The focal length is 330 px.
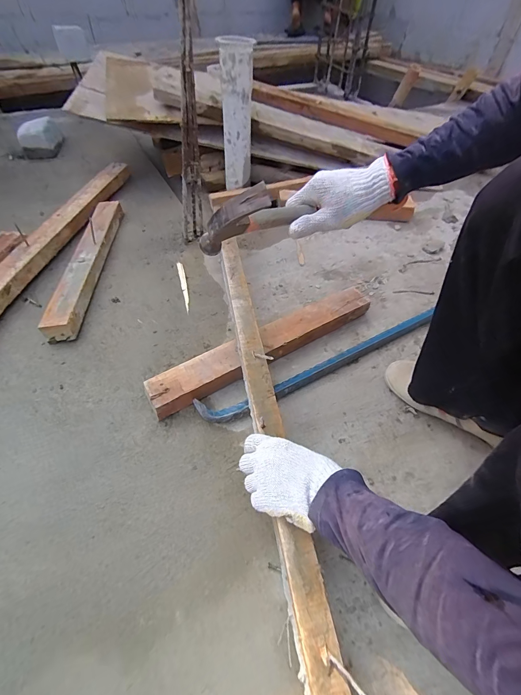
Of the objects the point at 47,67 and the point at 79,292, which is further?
the point at 47,67

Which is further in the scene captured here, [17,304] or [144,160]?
[144,160]

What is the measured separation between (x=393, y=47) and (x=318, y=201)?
2.464 meters

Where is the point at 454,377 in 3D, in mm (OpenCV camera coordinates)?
(282, 43, 475)

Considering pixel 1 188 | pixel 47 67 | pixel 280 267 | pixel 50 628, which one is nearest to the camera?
pixel 50 628

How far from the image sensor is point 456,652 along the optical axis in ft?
0.717

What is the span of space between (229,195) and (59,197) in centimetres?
55.2

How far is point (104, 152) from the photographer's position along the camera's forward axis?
126.0 cm

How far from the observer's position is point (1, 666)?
0.359 meters

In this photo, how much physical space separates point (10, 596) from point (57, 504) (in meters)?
0.104

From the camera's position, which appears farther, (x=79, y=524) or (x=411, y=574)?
(x=79, y=524)

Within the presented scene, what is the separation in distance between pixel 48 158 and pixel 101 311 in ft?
2.920

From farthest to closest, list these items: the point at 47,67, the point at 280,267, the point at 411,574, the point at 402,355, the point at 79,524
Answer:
the point at 47,67
the point at 280,267
the point at 402,355
the point at 79,524
the point at 411,574

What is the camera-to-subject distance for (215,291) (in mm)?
746

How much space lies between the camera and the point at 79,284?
684 mm

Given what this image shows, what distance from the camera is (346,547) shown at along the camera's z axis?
1.068 feet

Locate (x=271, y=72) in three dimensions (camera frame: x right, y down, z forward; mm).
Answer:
(60, -1523, 1812)

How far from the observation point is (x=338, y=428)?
1.799 feet

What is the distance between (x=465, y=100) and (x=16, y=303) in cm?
220.1

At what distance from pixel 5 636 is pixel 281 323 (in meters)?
0.565

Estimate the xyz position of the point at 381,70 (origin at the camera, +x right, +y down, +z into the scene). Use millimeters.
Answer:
(751, -1720, 2027)

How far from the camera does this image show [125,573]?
16.29 inches

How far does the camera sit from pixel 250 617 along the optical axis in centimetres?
38.7
